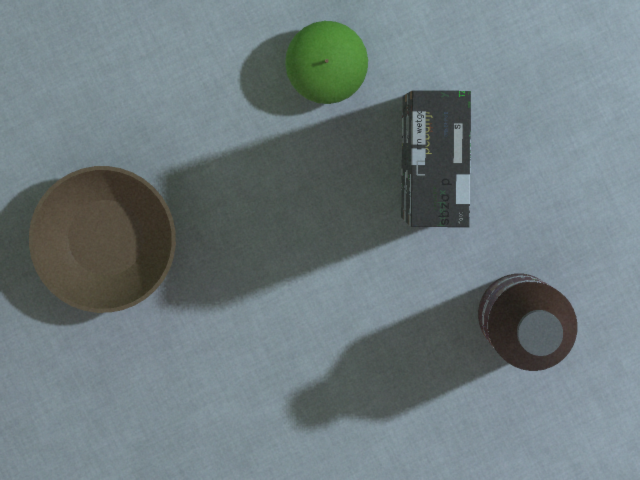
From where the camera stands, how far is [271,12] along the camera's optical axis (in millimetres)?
1796

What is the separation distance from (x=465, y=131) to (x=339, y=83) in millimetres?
172

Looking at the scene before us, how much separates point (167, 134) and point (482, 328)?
27.4 cm

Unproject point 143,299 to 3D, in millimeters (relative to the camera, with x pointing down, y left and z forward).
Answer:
(43, 129, 1770)

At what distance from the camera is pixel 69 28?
1.797 meters

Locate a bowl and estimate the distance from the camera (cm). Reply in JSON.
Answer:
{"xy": [102, 239], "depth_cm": 179.9}

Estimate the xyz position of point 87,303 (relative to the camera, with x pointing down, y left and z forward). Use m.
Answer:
(0.047, 0.170, 1.777)

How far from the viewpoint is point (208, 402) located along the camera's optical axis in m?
1.808

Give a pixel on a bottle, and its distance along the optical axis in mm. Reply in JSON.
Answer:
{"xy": [527, 322], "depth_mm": 1622}

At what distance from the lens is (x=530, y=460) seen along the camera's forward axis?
5.935ft

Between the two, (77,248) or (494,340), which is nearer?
(494,340)

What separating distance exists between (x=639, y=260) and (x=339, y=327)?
0.228 meters

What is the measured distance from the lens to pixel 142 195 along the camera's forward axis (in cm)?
178.5

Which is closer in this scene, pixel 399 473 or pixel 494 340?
pixel 494 340

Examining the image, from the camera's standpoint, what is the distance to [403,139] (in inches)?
69.45

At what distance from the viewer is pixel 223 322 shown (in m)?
1.805

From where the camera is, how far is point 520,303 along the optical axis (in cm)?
165.7

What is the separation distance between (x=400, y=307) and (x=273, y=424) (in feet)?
0.422
